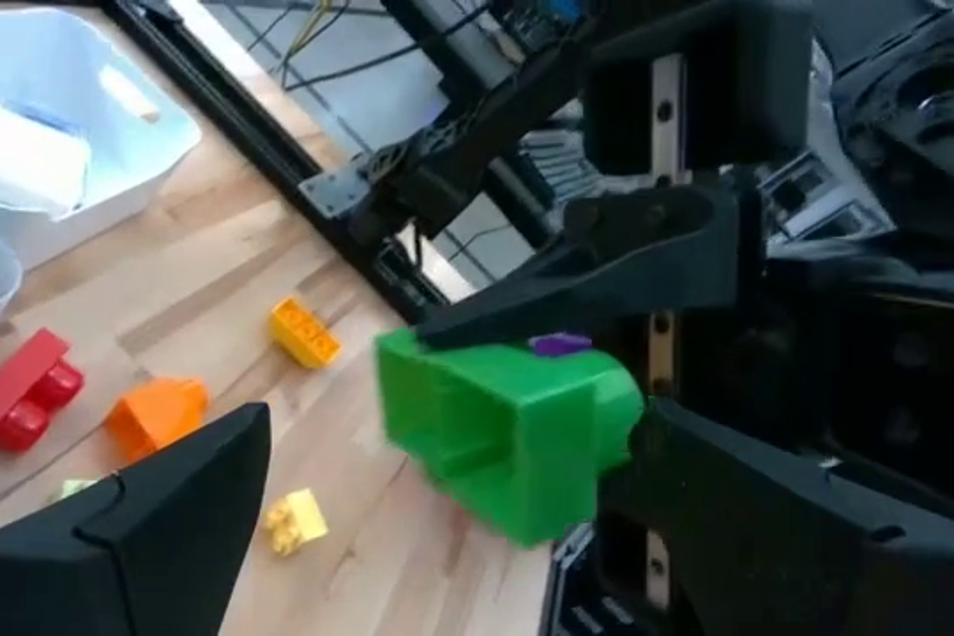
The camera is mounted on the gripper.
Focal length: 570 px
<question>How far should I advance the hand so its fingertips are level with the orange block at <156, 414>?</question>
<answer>Approx. 204 millimeters.</answer>
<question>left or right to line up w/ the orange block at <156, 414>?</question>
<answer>Left.</answer>
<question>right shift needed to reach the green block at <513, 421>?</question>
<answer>Yes.</answer>
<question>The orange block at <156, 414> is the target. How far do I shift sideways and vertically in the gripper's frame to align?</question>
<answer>Left: 155 millimeters, then down: 112 millimeters.</answer>
